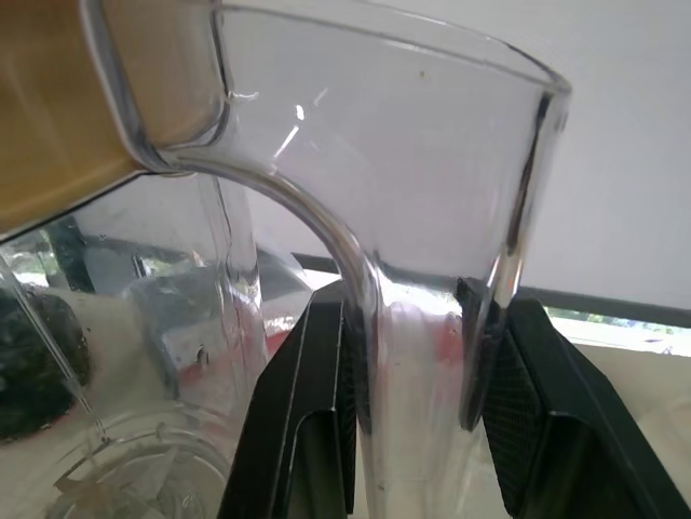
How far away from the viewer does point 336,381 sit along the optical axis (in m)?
0.065

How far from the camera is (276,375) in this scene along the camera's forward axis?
2.50 inches

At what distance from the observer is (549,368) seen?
6.7 cm

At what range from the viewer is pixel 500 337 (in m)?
0.070

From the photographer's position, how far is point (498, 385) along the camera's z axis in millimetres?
71

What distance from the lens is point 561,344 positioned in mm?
70

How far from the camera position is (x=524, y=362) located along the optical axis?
0.066 meters

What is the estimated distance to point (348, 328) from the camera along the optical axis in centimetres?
7.2

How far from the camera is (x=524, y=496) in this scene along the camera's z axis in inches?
2.52
